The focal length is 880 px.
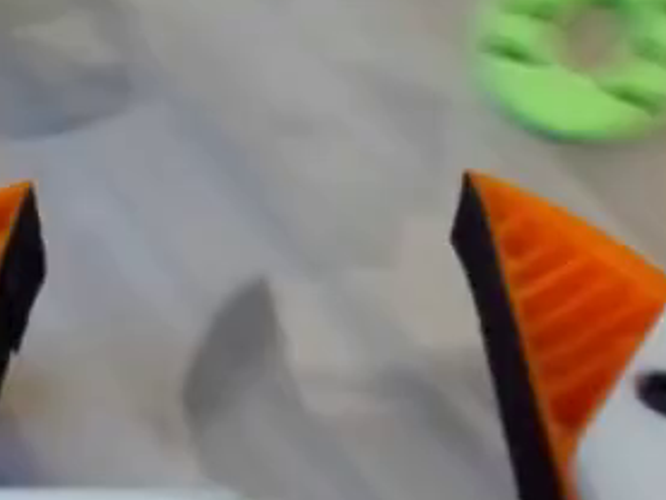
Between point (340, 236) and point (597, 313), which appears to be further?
point (340, 236)

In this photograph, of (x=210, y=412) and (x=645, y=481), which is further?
(x=210, y=412)

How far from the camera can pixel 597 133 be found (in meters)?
0.370

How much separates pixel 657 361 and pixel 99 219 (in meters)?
0.335

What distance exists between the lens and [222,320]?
1.306ft

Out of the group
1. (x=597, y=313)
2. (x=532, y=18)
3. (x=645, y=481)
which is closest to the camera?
(x=645, y=481)

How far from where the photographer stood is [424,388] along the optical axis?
38.6cm

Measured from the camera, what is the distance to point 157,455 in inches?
15.53

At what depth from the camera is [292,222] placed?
0.399m

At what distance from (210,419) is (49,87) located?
179mm

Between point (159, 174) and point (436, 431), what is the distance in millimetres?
168

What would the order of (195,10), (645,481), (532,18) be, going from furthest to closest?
1. (195,10)
2. (532,18)
3. (645,481)

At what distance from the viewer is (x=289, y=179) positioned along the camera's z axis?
1.317 feet

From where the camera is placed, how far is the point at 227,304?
0.398m

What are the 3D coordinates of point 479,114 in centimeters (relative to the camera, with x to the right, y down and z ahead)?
(6.4, -6.1, 39.5)

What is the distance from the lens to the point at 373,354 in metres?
0.390

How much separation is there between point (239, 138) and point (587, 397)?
1.025 ft

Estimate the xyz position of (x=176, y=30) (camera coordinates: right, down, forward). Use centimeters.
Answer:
(-7.6, -10.7, 41.5)

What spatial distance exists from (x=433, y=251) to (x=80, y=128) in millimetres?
178

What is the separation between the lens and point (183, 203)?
1.331 ft

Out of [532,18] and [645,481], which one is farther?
[532,18]

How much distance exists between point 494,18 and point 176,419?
0.743 ft

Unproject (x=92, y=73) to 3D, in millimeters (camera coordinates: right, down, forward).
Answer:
(-118, -87, 418)
